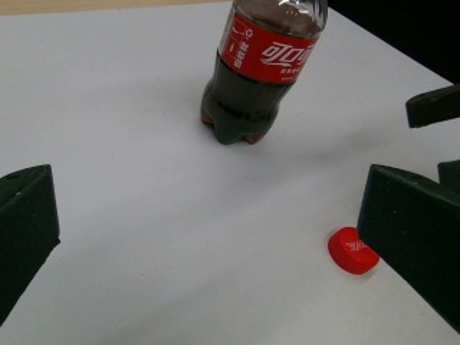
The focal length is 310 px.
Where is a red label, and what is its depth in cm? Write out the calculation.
Pixel: (263, 53)
Endpoints: (224, 38), (303, 65)
Size in the image = sqrt((303 - 224)^2 + (65 - 38)^2) = 83 px
Actual size: about 5.5 cm
Depth = focal length * actual size / size in the image = 310 * 5.5 / 83 = 20.5 cm
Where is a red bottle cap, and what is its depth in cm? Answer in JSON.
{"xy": [355, 256], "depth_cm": 20.0}
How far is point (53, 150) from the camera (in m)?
0.219
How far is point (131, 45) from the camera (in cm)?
33.0
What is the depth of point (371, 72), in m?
0.416
